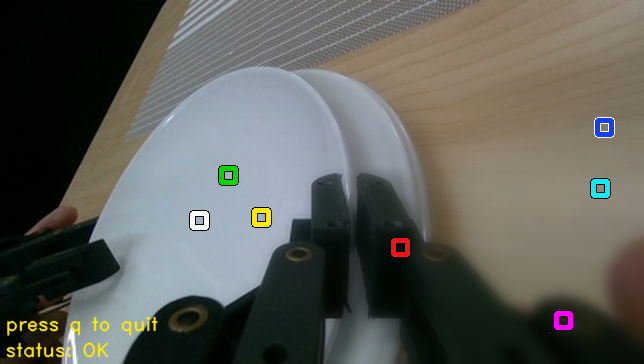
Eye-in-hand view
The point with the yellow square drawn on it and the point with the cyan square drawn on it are 0.138 m apart.
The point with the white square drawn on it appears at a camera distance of 0.204 m.
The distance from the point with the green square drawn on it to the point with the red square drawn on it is 0.142 m.
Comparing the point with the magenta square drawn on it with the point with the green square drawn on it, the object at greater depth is the point with the green square drawn on it.
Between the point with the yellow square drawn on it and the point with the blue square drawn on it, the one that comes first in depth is the point with the blue square drawn on it.
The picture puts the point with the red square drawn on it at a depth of 0.077 m.
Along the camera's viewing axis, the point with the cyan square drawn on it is 0.094 m out.
